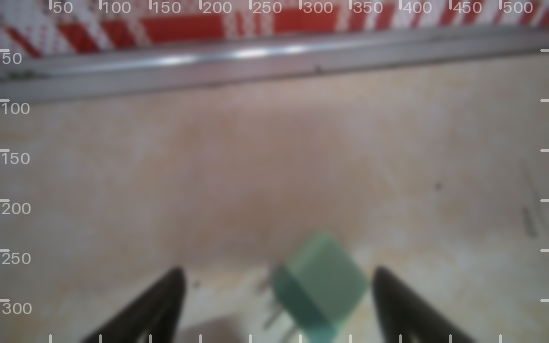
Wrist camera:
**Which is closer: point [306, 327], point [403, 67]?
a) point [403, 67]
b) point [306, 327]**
b

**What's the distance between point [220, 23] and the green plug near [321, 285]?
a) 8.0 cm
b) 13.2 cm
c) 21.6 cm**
c

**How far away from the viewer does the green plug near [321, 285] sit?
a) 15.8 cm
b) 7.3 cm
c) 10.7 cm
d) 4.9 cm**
c

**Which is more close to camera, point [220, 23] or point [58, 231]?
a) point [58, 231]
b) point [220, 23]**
a

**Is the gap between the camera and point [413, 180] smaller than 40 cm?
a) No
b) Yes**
b

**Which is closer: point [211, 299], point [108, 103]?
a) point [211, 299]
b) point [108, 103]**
a

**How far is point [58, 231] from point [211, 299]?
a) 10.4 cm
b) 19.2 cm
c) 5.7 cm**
a

